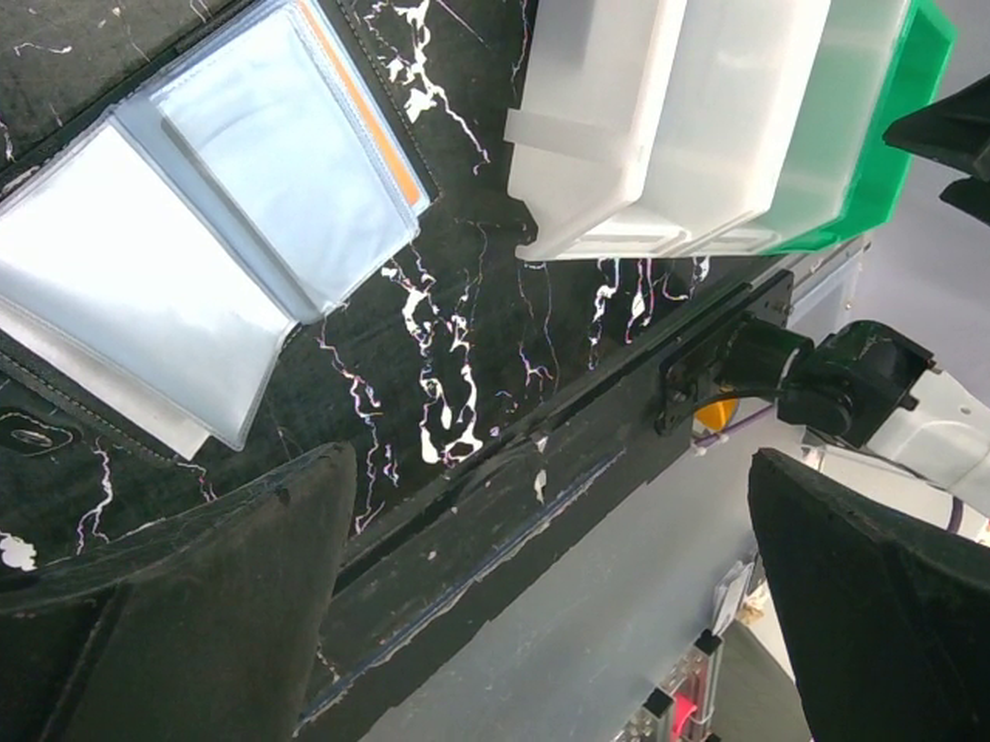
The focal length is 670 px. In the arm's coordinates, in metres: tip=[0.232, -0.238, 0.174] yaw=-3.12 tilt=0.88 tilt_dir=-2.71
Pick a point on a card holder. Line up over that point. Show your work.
Card holder: pixel (178, 232)
Spot straight below the gripper: (240, 277)
Offset right in the image: about -0.016 m
Offset up in the image: about 0.020 m
Image right, in the arm's axes = (cos(yaw), sin(yaw)) = (cos(-3.12), sin(-3.12)) = (-1.000, -0.022)
Image up, in the arm's axes = (-sin(yaw), cos(yaw)) = (0.022, -1.000)
Move = offset right * image right + offset up * image up = -0.016 * (-1.000, -0.022) + 0.020 * (0.022, -1.000) = (0.016, -0.020) m
New position = tip + move = (0.232, -0.238) + (0.016, -0.020) = (0.248, -0.258) m
Length of the move = sqrt(0.016^2 + (-0.020)^2) = 0.026 m
Lined up before moving (within 0.02 m)? 0.026 >= 0.02, so no
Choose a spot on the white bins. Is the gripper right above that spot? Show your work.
White bins: pixel (642, 139)
Spot straight below the gripper: (240, 277)
Offset right in the image: about 0.137 m
Offset up in the image: about 0.034 m
Image right, in the arm's axes = (cos(yaw), sin(yaw)) = (cos(-3.12), sin(-3.12)) = (-1.000, -0.022)
Image up, in the arm's axes = (-sin(yaw), cos(yaw)) = (0.022, -1.000)
Move = offset right * image right + offset up * image up = 0.137 * (-1.000, -0.022) + 0.034 * (0.022, -1.000) = (-0.136, -0.037) m
New position = tip + move = (0.232, -0.238) + (-0.136, -0.037) = (0.096, -0.275) m
Length of the move = sqrt((-0.136)^2 + (-0.037)^2) = 0.141 m
Lined up (within 0.02 m)? 0.141 >= 0.02, so no
